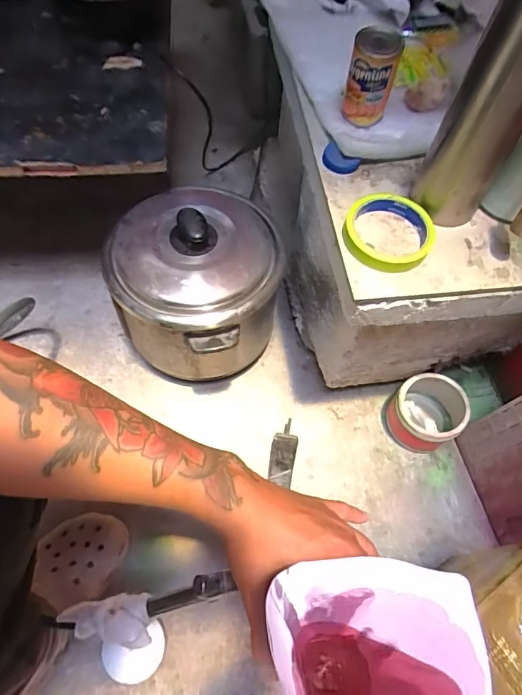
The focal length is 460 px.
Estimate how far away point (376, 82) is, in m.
0.52
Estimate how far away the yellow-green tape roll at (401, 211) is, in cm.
48.5
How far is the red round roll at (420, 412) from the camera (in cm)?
72.4
